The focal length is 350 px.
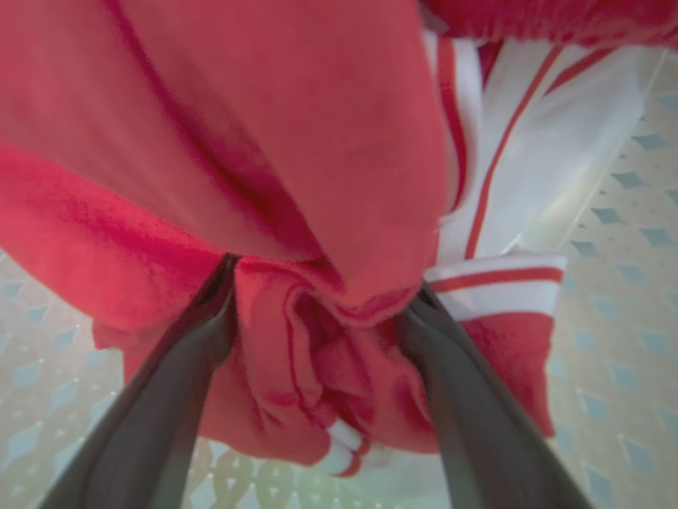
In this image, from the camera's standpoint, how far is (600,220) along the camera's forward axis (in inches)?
5.49

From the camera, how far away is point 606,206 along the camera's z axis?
5.43 inches

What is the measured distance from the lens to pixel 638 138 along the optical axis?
12.9 cm

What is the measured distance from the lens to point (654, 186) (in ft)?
0.407
